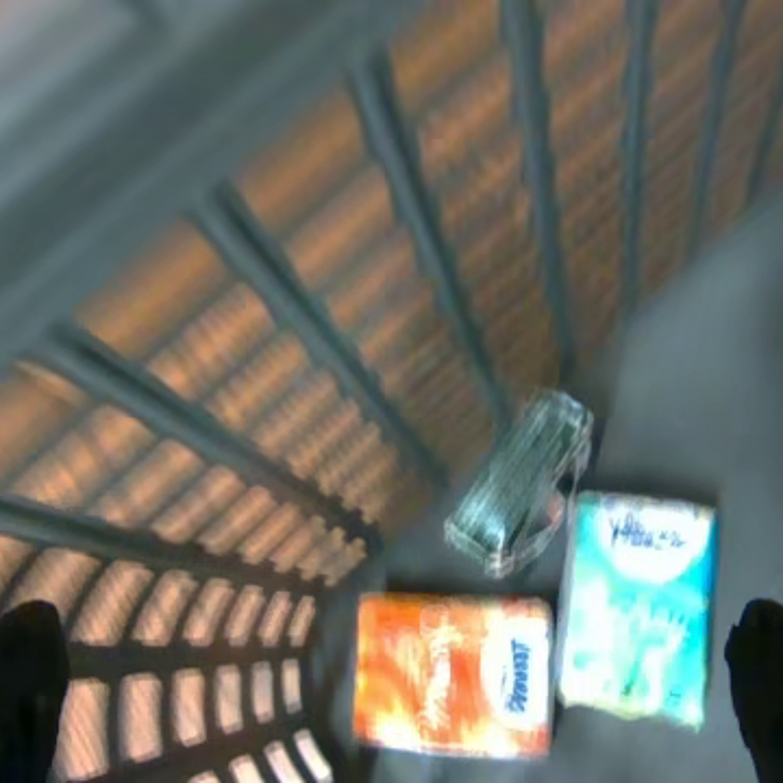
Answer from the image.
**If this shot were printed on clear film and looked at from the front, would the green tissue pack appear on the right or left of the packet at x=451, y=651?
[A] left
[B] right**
[B] right

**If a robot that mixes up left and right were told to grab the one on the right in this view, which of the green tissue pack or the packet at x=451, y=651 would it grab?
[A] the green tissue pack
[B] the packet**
[B] the packet

